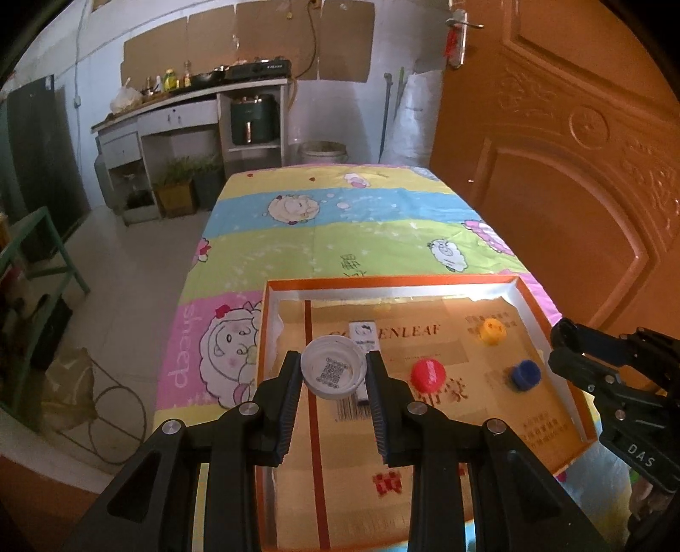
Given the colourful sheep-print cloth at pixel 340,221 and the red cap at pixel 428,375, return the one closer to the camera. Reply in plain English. From the camera's viewpoint, the closer of the colourful sheep-print cloth at pixel 340,221 and the red cap at pixel 428,375 is the red cap.
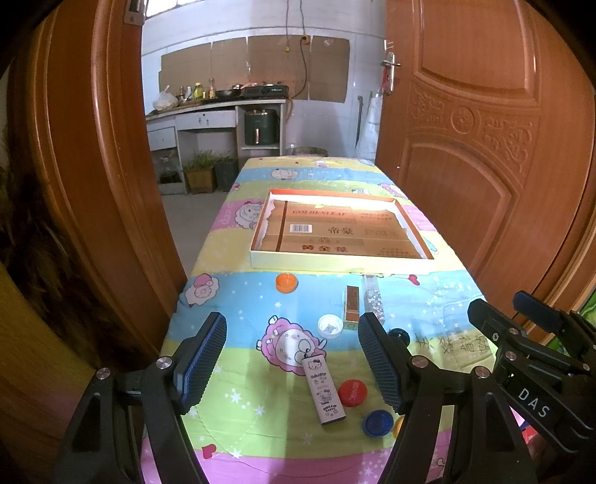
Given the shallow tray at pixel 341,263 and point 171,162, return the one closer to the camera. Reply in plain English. From the camera's viewpoint, the closer of the shallow tray at pixel 341,263 and point 171,162 is the shallow tray at pixel 341,263.
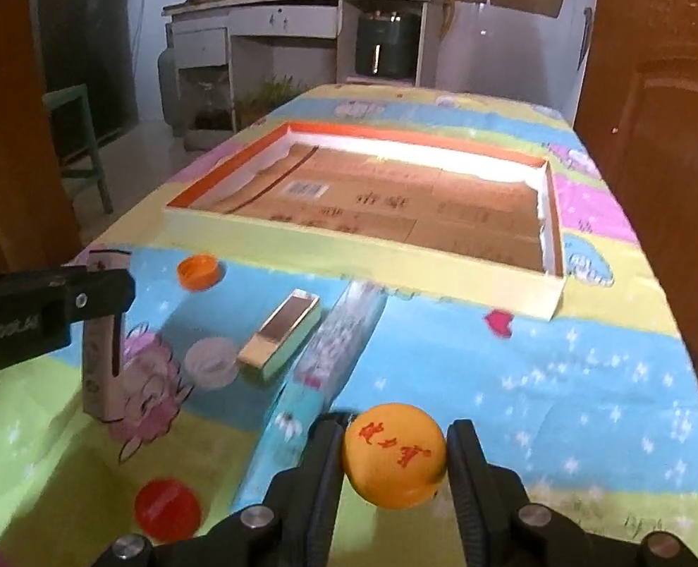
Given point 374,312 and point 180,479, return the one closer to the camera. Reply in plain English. From the camera's viewpoint, the closer of point 374,312 and point 180,479 is point 180,479.
